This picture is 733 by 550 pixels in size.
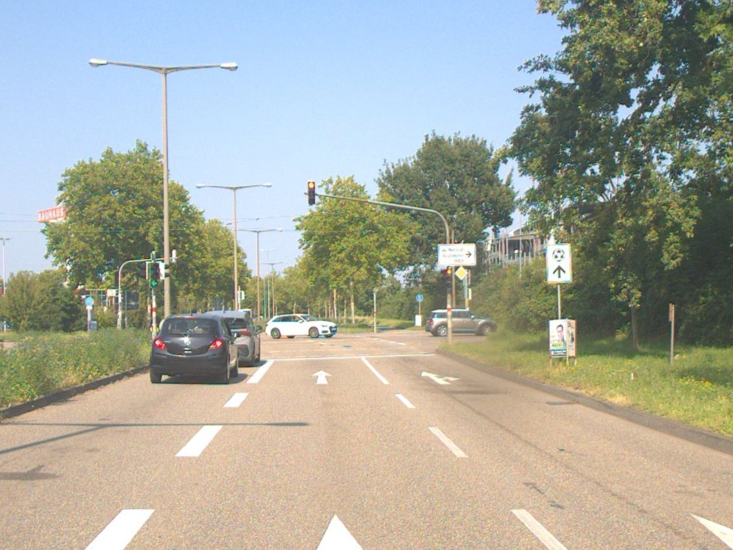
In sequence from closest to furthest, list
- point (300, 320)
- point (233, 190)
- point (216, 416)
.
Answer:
point (216, 416) < point (300, 320) < point (233, 190)

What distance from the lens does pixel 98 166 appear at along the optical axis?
79.7m

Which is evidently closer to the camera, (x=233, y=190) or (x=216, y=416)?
(x=216, y=416)

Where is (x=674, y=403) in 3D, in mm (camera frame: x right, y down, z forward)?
(4494, 1791, 15062)

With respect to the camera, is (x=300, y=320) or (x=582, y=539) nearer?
(x=582, y=539)

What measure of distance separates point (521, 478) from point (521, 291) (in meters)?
37.6

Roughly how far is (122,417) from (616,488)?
27.7 feet

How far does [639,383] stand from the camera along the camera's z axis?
61.8 ft

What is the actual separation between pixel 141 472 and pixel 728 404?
8579 millimetres

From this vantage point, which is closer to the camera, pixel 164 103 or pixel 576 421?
pixel 576 421

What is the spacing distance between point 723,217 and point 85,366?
74.3ft

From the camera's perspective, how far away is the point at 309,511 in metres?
8.23

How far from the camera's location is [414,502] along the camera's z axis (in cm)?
858

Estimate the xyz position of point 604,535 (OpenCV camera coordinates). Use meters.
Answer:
(1.68, 1.76, 7.29)

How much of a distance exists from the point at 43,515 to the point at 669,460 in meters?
6.46

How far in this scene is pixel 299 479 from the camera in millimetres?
9696

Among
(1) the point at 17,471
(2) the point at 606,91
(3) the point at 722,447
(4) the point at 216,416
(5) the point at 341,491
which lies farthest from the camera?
(2) the point at 606,91

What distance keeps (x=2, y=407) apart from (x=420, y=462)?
6994 millimetres

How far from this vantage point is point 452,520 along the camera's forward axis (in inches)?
310

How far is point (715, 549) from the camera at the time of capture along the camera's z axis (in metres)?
6.85

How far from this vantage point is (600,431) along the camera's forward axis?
13908 millimetres

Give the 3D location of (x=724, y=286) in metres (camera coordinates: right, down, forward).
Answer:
(11.36, 0.35, 32.94)

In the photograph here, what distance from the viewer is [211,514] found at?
26.3 feet
